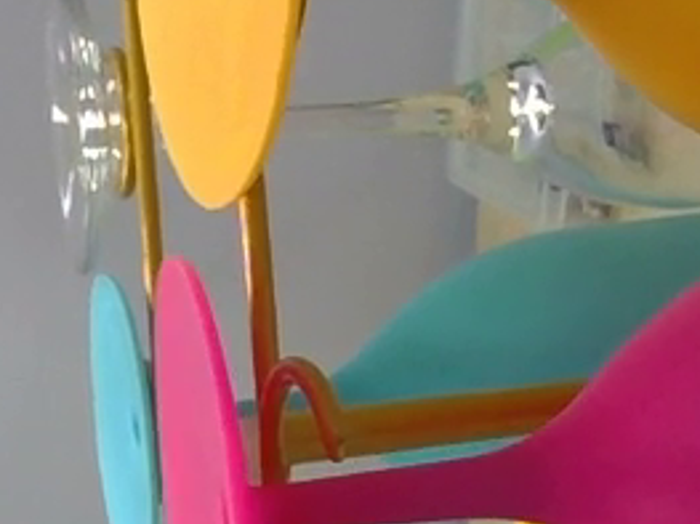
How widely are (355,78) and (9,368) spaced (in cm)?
31.3

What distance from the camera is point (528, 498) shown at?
16.1 cm

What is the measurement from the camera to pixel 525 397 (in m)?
0.236

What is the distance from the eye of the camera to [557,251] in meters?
0.300

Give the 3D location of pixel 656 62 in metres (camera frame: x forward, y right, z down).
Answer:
(0.185, 0.046, -0.030)

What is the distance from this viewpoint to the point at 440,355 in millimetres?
272

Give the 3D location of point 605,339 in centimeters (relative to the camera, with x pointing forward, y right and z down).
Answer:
(26.9, 5.8, 1.8)

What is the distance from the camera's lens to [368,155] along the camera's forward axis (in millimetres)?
836

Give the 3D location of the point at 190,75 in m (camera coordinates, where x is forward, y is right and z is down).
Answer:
(0.174, -0.024, -0.027)

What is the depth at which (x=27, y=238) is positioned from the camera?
2.551 feet

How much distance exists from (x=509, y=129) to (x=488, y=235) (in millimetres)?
540

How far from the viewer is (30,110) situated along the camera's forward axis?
2.511ft

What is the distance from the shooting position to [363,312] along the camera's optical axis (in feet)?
2.816

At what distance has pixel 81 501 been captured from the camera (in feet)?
2.697
